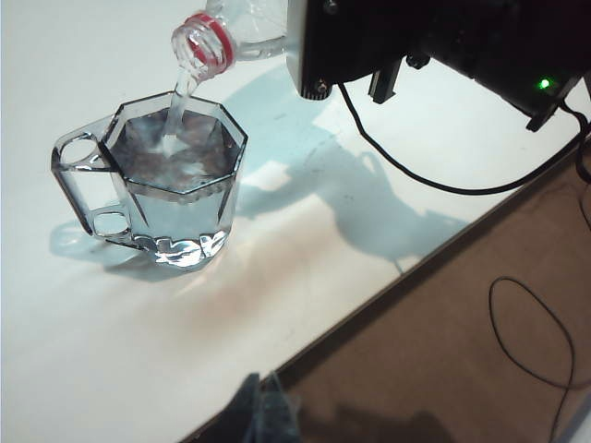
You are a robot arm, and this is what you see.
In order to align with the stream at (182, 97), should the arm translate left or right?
Pretty sure it's left.
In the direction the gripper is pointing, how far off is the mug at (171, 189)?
144 millimetres ahead.
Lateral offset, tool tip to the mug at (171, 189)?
Approximately 64 millimetres to the left.
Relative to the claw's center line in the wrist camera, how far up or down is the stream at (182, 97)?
Looks like 21 millimetres up.
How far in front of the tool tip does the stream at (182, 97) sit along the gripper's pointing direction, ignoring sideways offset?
Approximately 200 millimetres.
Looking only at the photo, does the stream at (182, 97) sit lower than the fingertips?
No.
